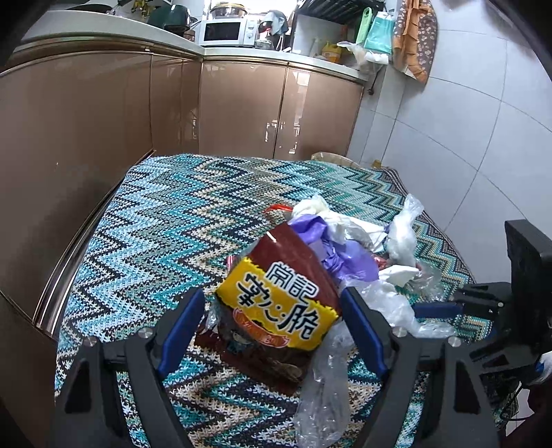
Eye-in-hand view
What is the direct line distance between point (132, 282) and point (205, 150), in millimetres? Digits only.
1140
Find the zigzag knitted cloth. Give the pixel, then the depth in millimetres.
(155, 214), 250 mm
